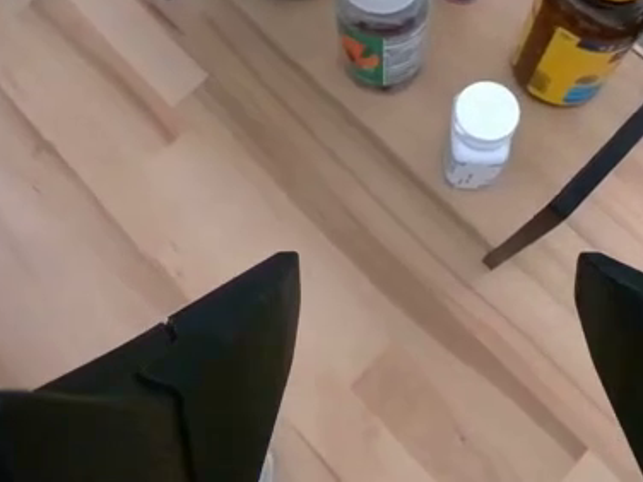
1. Give an estimate of the distance between the colourful label at pixel [577, 64] and the white bottle at pixel [486, 105]. I need it in millimetres. Answer in a sentence.
The estimated distance from the white bottle at pixel [486, 105] to the colourful label at pixel [577, 64] is 73 millimeters.
2. To pick up the white bottle at pixel [486, 105], how wide is it across in millimetres? Answer in a sentence.
Edge to edge, the white bottle at pixel [486, 105] spans 36 millimeters.
3. Report the depth value at the colourful label at pixel [577, 64]. I need it in millimetres. Answer in a sentence.
In camera coordinates, the colourful label at pixel [577, 64] has a depth of 359 millimeters.
